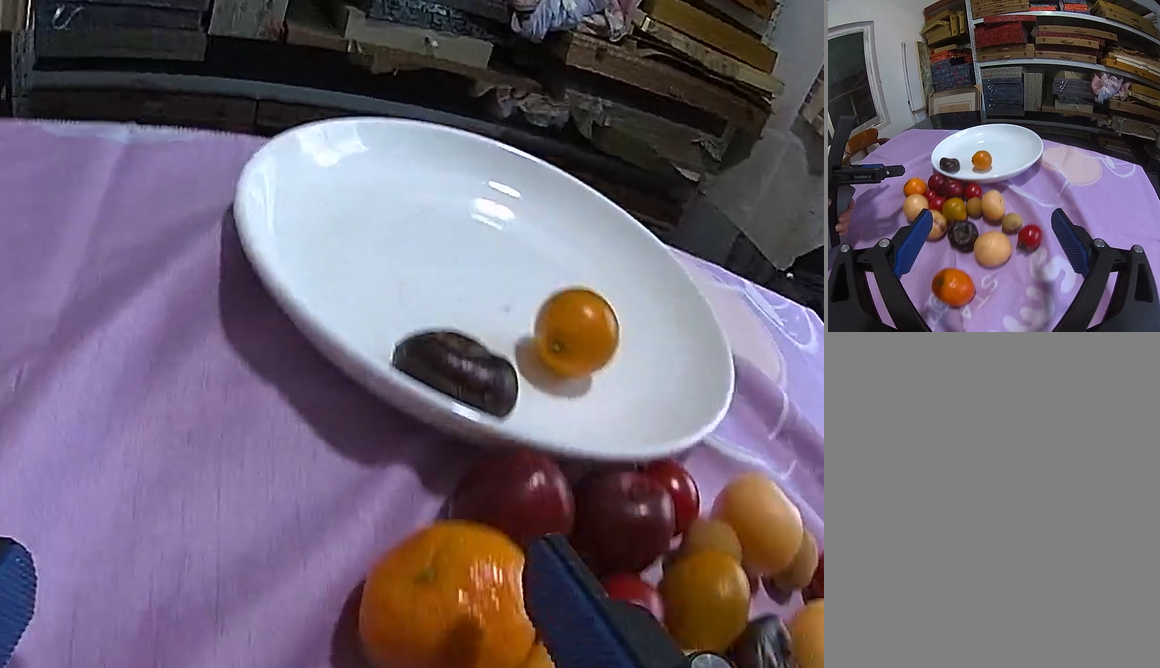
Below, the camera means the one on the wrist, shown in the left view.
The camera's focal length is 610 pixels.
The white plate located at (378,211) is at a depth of 324 millimetres.
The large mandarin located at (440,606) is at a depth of 130 millimetres.
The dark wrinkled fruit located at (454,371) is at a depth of 203 millimetres.
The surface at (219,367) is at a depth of 213 millimetres.
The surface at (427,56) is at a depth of 1303 millimetres.
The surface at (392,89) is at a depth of 1376 millimetres.
